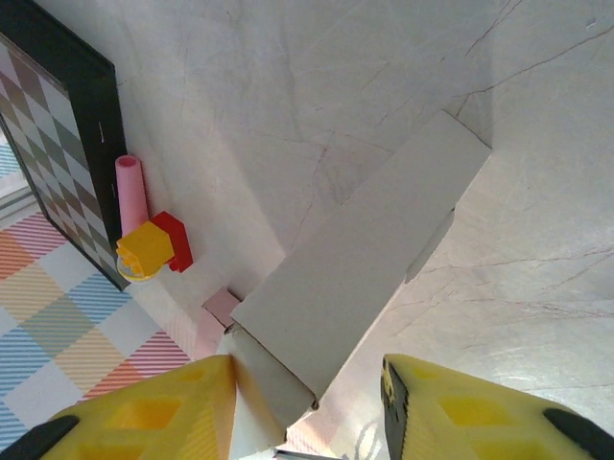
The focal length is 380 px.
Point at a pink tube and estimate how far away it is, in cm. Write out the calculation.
Location: (130, 187)
Edge pixels: (118, 196), (143, 193)
Apparent size = √((143 − 118)² + (196 − 193)²) = 25 px
Real size ≈ 2.4 cm
Distance from the camera = focal length × real size ÷ apparent size = 380 × 2.4 ÷ 25 = 36.5 cm
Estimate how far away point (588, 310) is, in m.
0.17
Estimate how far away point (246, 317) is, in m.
0.09
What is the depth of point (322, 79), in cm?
18.7
